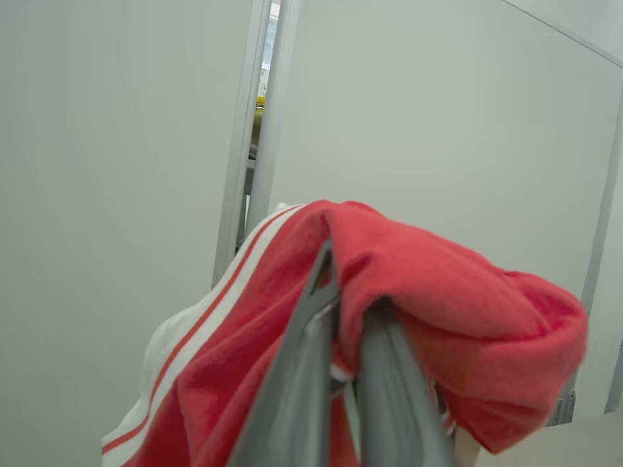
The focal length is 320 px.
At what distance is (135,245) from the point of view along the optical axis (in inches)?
21.19

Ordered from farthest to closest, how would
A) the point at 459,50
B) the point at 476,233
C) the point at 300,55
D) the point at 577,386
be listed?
the point at 577,386
the point at 476,233
the point at 459,50
the point at 300,55

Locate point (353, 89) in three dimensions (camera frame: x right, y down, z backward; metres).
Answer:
(0.080, -0.277, -0.599)

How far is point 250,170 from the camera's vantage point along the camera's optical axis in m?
0.580

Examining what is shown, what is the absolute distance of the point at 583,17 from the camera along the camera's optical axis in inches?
28.78

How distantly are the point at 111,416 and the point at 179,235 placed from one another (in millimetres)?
326

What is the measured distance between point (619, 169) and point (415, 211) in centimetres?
75.7

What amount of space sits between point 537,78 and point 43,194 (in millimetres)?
1042

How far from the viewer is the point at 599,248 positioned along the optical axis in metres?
0.924

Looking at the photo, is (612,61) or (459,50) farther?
(612,61)

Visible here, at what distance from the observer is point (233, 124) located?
558 millimetres

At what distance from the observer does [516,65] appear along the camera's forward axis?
2.288 ft

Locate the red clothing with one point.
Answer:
(454,305)

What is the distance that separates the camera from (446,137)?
2.233 feet

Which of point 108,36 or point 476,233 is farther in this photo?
point 476,233

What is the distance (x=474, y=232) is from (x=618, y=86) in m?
0.700

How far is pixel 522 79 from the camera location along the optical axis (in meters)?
0.714

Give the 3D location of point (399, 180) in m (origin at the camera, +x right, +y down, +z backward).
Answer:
(0.189, -0.114, -0.666)
